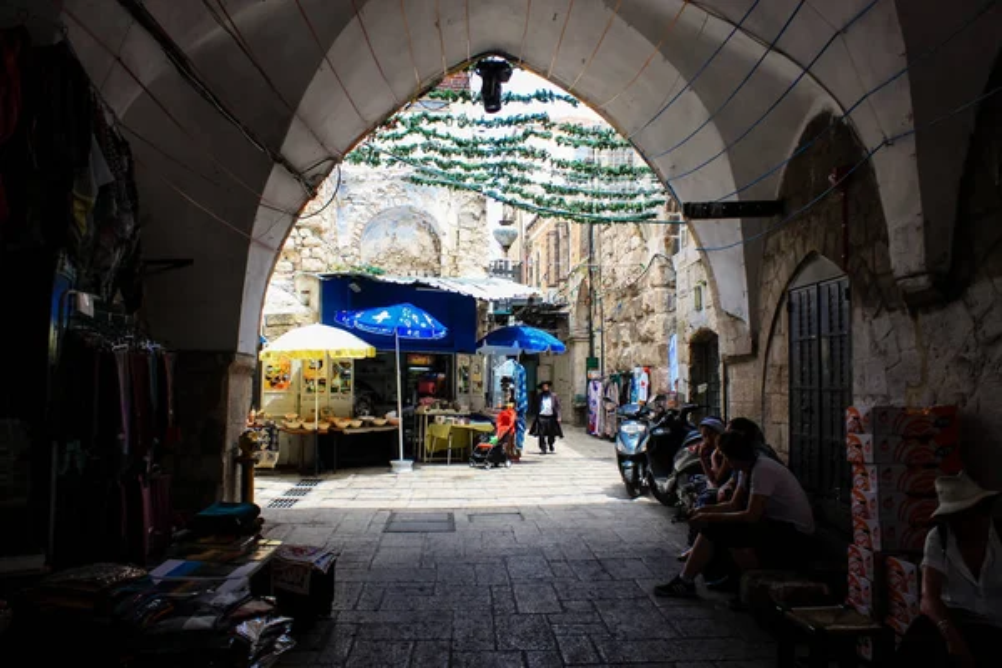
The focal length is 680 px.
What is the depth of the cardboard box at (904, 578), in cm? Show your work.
Edges: (902, 557), (902, 593)
Actual span ~ 17.5 cm
Span in pixels = 593 - 557 = 36 px
Distance = focal length * actual span / span in pixels = 680 * 17.5 / 36 = 330.6 cm
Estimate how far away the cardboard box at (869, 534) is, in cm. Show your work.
Edges: (870, 519), (870, 550)
Actual span ~ 15.8 cm
Span in pixels = 550 - 519 = 31 px
Distance = focal length * actual span / span in pixels = 680 * 15.8 / 31 = 346.6 cm
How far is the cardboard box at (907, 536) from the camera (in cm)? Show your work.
Edges: (880, 528), (929, 528)
Actual span ~ 24.8 cm
Span in pixels = 929 - 880 = 49 px
Distance = focal length * actual span / span in pixels = 680 * 24.8 / 49 = 344.2 cm
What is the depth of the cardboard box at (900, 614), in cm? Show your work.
Edges: (901, 593), (901, 635)
Actual span ~ 20.7 cm
Span in pixels = 635 - 593 = 42 px
Distance = focal length * actual span / span in pixels = 680 * 20.7 / 42 = 335.1 cm
